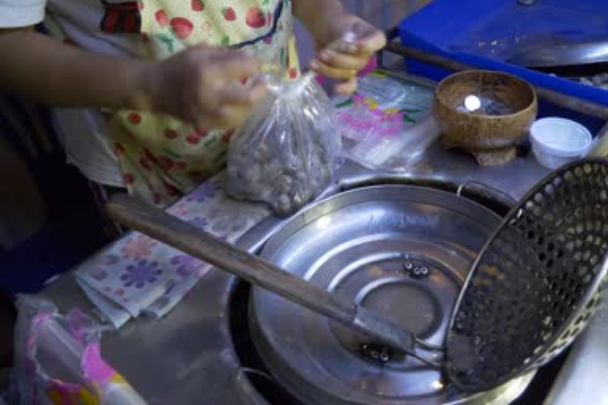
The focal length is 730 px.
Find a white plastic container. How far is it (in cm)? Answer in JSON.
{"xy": [558, 141], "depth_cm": 89.8}
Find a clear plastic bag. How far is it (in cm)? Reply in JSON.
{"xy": [285, 147], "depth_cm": 83.0}
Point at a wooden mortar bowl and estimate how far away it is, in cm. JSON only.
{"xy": [484, 126], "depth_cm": 84.8}
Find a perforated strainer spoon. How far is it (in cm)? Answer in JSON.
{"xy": [495, 292], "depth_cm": 69.7}
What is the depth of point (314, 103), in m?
0.864
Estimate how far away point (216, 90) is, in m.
0.588
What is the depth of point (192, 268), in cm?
75.3
